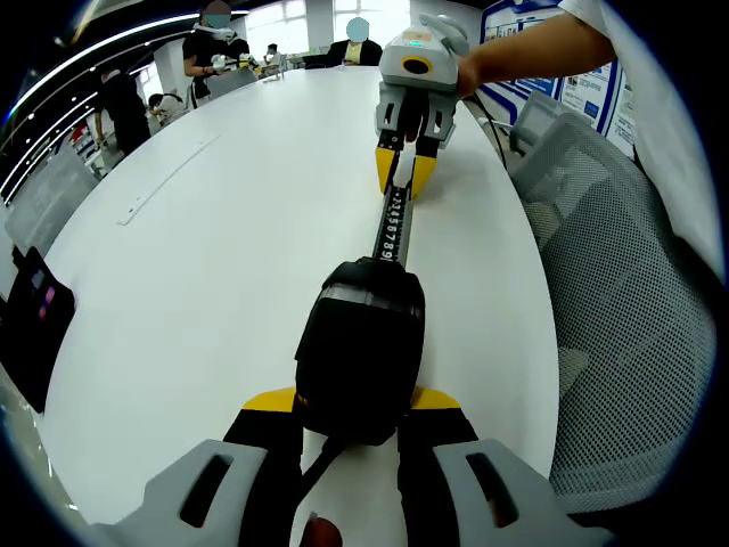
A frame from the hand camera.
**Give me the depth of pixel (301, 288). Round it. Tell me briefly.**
Around 19 cm.

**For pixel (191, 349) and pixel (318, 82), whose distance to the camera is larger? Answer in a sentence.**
I think pixel (318, 82).

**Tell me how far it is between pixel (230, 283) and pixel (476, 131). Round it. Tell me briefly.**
53 cm or so.

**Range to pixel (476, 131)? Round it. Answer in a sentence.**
The depth is 41 cm.

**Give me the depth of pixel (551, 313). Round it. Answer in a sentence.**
That's 17 cm.

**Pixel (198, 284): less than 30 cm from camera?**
Yes

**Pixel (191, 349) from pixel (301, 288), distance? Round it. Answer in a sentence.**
My estimate is 11 cm.

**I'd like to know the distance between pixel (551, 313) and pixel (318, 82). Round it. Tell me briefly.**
About 107 cm apart.

